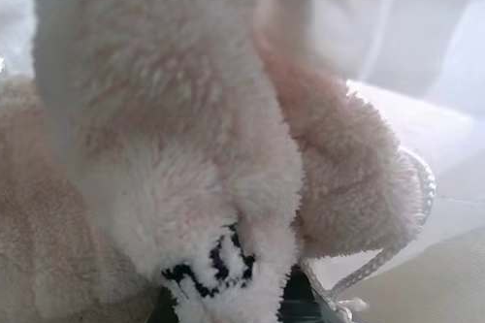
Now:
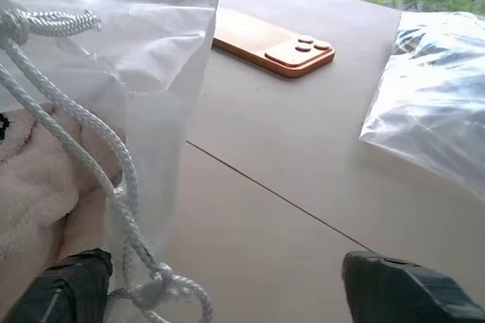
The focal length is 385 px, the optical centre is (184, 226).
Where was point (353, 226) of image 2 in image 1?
out of view
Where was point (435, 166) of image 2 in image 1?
out of view
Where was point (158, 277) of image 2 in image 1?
moved
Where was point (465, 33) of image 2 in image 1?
out of view
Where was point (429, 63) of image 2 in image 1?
out of view
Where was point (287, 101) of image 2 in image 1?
out of view
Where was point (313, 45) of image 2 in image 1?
out of view
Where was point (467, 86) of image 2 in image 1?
out of view
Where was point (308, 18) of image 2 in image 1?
out of view
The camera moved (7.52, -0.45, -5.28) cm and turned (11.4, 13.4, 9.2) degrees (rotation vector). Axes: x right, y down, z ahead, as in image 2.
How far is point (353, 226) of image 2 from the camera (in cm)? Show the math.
Match in image 1: out of view, so can't triangulate
Estimated depth ≈ 21.4 cm
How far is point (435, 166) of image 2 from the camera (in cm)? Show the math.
Match in image 1: out of view, so can't triangulate
Estimated depth ≈ 24.0 cm
